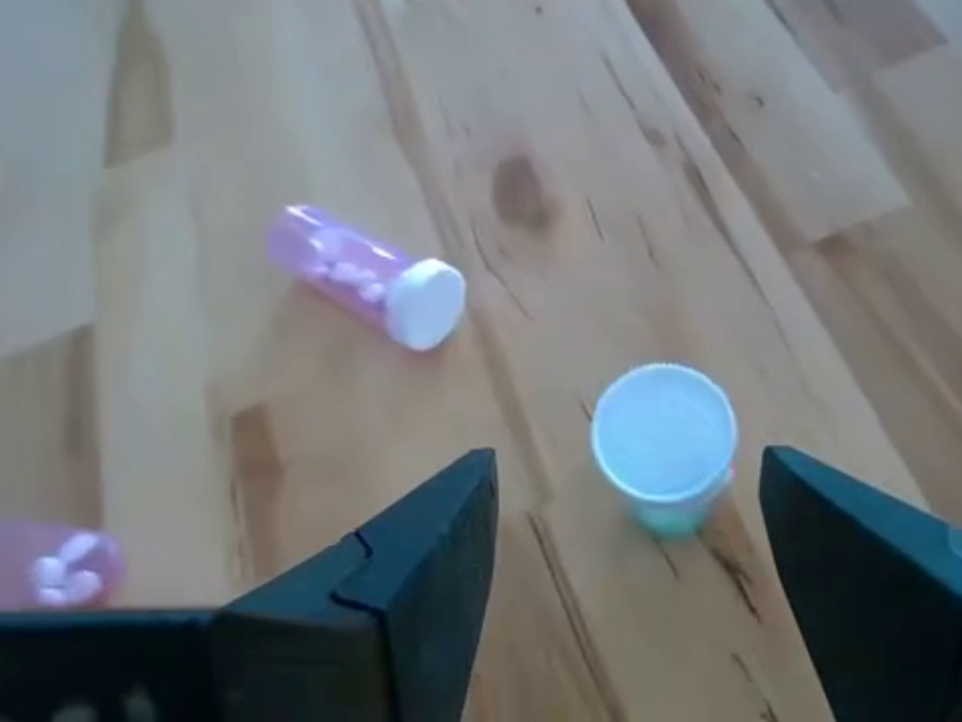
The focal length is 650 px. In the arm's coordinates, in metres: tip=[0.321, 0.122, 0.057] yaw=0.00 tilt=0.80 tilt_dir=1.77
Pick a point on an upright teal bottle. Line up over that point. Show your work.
Upright teal bottle: pixel (664, 452)
Spot straight below the gripper: (645, 481)
Gap right in the picture ≈ 0.004 m
Gap up in the picture ≈ 0.005 m
Picture right, in the arm's axes = (cos(yaw), sin(yaw)) = (cos(0.00), sin(0.00)) = (1.000, 0.000)
Picture up, in the arm's axes = (-sin(yaw), cos(yaw)) = (0.000, 1.000)
Move = gap right × picture right + gap up × picture up = 0.004 × (1.000, 0.000) + 0.005 × (0.000, 1.000) = (0.004, 0.005) m
Goal = tip + move = (0.321, 0.122) + (0.004, 0.005) = (0.325, 0.127) m
Distance to move = √(0.004² + 0.005²) = 0.006 m
Lined up before the move (within 0.02 m)? 0.006 < 0.02, so yes
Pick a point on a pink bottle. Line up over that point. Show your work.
Pink bottle: pixel (367, 277)
Spot straight below the gripper: (645, 481)
Gap right in the picture ≈ -0.084 m
Gap up in the picture ≈ 0.074 m
Picture right, in the arm's axes = (cos(yaw), sin(yaw)) = (cos(0.00), sin(0.00)) = (1.000, 0.000)
Picture up, in the arm's axes = (-sin(yaw), cos(yaw)) = (0.000, 1.000)
Move = gap right × picture right + gap up × picture up = -0.084 × (1.000, 0.000) + 0.074 × (0.000, 1.000) = (-0.084, 0.074) m
Goal = tip + move = (0.321, 0.122) + (-0.084, 0.074) = (0.237, 0.196) m
Distance to move = √((-0.084)² + 0.074²) = 0.112 m
Lined up before the move (within 0.02 m)? 0.112 ≥ 0.02, so no
